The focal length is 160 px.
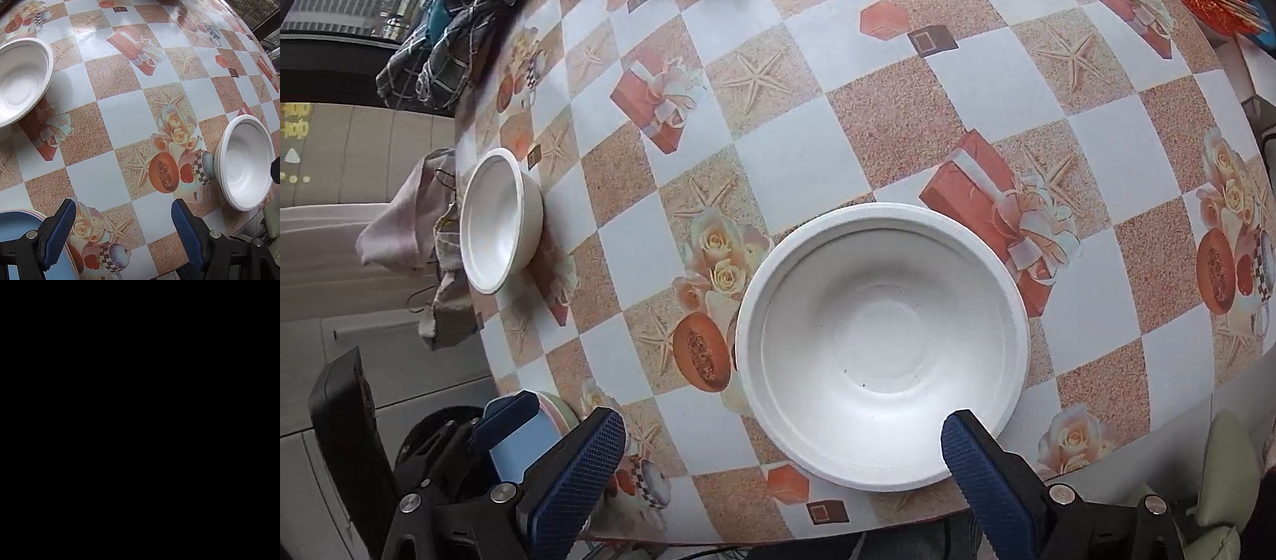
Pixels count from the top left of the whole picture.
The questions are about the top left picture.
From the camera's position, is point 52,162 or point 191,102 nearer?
point 52,162

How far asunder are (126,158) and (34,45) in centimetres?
19.3

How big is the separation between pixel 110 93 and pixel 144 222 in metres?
0.168

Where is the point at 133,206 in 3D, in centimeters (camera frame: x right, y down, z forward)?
(-0.6, 8.0, 18.5)

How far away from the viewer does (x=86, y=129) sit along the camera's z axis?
0.188 meters

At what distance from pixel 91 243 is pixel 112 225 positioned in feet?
0.121

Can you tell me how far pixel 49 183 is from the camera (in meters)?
0.169

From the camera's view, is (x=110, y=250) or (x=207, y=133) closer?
(x=110, y=250)

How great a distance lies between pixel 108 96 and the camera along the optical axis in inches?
7.86

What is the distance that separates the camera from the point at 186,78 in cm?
23.2

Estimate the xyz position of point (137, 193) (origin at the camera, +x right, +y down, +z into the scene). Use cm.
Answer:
(-0.2, 6.3, 18.9)

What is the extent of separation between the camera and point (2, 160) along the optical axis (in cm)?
15.7

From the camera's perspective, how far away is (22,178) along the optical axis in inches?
6.35

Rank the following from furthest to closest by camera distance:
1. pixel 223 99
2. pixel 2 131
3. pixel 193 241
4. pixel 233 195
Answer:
1. pixel 223 99
2. pixel 233 195
3. pixel 2 131
4. pixel 193 241

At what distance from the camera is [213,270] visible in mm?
46

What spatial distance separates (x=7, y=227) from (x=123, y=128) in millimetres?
197

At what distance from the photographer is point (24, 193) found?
159 mm
